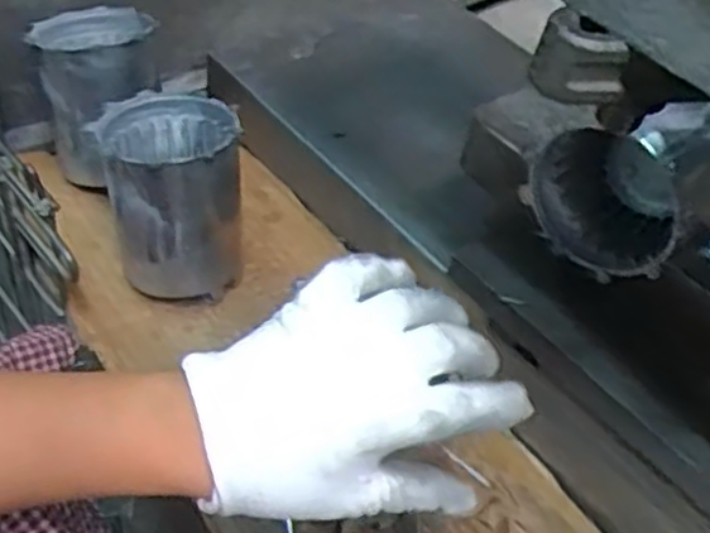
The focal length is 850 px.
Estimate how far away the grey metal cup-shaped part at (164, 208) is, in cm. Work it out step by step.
Edge pixels: (167, 94), (167, 300)
Physical size ~ 14.6 cm
Size in pixels = 300 - 94 = 206 px
Depth = focal length * physical size / size in pixels = 850 * 14.6 / 206 = 60.2 cm
